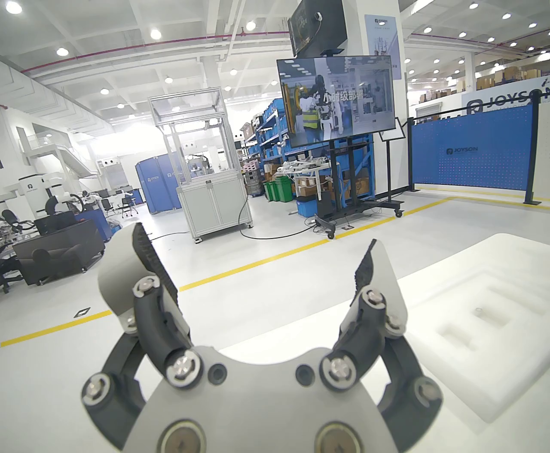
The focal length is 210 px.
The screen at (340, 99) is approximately 0.79 meters in width.
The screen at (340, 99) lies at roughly 2.14 meters from the camera.
